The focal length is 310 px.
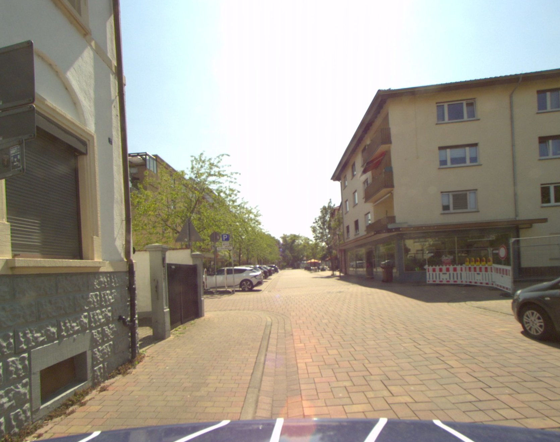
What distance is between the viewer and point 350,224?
32855 millimetres

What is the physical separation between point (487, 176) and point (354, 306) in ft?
47.5

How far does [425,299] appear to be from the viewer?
38.2 ft

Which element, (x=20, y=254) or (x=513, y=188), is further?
(x=513, y=188)

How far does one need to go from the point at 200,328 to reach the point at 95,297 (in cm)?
423

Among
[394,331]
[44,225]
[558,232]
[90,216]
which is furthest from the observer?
[558,232]

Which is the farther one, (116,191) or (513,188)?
(513,188)

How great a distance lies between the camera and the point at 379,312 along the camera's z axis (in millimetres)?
9066

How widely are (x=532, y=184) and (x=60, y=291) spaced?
23565mm

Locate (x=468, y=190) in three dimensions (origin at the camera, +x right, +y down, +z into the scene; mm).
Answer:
(11675, -1776, 19281)

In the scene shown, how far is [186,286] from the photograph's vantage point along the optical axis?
7.93m

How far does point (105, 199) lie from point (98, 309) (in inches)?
61.3

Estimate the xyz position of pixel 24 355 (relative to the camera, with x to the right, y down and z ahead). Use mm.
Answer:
(-2381, 1256, 2698)

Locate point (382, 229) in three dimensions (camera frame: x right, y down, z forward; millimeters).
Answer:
(6870, 692, 20625)

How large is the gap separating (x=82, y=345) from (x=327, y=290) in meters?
14.2

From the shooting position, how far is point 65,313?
3.28 metres

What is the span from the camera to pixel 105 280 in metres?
4.09

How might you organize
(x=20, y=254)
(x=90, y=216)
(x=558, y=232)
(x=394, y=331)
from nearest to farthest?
(x=20, y=254) < (x=90, y=216) < (x=394, y=331) < (x=558, y=232)

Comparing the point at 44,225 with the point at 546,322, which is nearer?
the point at 44,225

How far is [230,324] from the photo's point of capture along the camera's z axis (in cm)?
820

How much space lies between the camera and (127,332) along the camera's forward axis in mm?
4390

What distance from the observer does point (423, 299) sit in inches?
460

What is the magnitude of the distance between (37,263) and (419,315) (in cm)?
867
